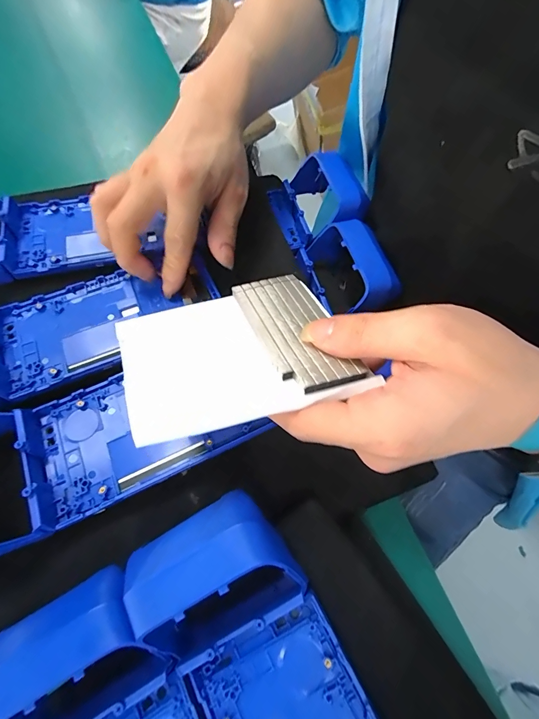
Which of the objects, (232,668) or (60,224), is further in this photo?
(60,224)

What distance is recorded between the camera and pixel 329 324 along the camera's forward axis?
0.599 ft

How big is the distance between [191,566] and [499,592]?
3.988 feet

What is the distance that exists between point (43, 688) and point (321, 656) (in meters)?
0.135

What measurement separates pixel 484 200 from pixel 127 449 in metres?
0.250

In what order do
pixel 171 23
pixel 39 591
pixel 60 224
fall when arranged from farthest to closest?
pixel 171 23 → pixel 60 224 → pixel 39 591

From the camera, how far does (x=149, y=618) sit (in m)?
0.167

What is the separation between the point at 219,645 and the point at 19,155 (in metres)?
0.731

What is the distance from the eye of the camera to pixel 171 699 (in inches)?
7.58

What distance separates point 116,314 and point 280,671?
25.1cm

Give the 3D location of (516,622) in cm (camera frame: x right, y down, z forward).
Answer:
(64.7, 68.9, 92.5)

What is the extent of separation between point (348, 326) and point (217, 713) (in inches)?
8.40

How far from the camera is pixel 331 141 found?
1093mm

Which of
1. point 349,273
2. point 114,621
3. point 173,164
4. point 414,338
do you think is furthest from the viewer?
point 349,273

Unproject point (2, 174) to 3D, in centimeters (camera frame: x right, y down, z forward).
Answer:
(-41.6, -28.9, 55.1)

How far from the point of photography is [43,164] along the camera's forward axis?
621mm

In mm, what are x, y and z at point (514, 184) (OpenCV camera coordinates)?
(114, -81, 163)

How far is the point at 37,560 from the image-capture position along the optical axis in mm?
208

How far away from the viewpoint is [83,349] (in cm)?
26.1

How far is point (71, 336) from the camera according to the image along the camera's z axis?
26.6 centimetres

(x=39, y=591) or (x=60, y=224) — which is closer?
(x=39, y=591)

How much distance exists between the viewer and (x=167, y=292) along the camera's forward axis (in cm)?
27.4

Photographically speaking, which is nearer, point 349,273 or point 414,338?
point 414,338
